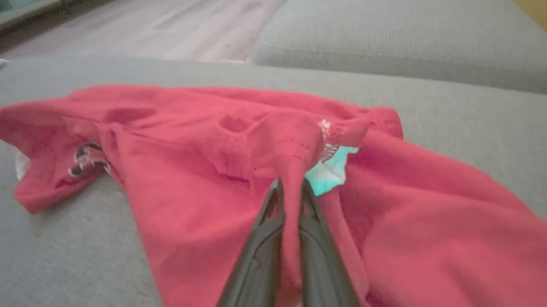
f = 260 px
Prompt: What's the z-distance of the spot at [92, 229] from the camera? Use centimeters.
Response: 15 cm.

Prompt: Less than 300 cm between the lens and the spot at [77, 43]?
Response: Yep.

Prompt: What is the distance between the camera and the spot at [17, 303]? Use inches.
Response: 5 in.

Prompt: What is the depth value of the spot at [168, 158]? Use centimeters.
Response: 15 cm.

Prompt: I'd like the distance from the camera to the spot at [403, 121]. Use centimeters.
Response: 21 cm.

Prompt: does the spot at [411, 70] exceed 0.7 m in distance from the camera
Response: Nope.

